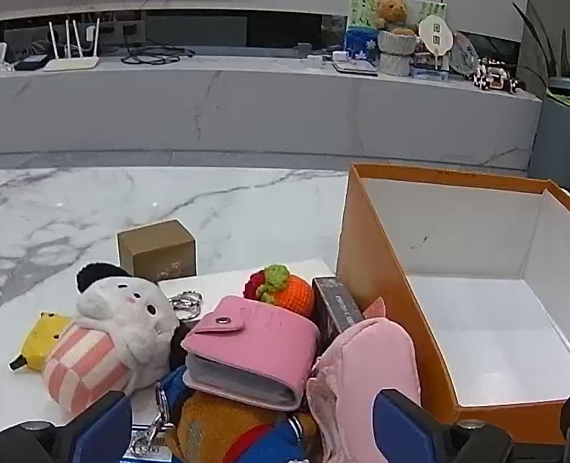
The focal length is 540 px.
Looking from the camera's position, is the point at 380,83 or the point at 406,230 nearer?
the point at 406,230

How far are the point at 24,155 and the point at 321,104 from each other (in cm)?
111.8

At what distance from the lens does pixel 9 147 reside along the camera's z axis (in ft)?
6.057

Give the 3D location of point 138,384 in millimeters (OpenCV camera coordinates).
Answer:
(-100, 104, 348)

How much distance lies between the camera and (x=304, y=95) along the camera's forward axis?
1.768 meters

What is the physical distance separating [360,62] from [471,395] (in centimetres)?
162.3

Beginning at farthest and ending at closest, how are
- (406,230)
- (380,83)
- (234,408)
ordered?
(380,83)
(406,230)
(234,408)

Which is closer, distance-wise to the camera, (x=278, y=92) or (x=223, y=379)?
(x=223, y=379)

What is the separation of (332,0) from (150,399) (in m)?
1.737

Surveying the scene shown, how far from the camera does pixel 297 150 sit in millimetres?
1862

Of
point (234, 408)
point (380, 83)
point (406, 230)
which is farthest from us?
point (380, 83)

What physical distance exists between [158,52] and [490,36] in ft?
4.034

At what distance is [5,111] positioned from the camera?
5.821ft

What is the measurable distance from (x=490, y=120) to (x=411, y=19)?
17.86 inches

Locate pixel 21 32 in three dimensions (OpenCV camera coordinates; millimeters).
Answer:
(-1033, -817, 1860)

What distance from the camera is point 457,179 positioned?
487 mm

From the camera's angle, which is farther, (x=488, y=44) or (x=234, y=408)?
(x=488, y=44)

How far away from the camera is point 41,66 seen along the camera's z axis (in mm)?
1795

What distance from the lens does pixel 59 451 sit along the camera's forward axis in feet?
0.288

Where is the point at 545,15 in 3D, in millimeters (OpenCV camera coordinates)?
(999, -838, 1767)

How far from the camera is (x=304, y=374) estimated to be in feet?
0.956

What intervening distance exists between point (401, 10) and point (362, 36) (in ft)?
0.570

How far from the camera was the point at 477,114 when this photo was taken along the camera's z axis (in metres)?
1.769
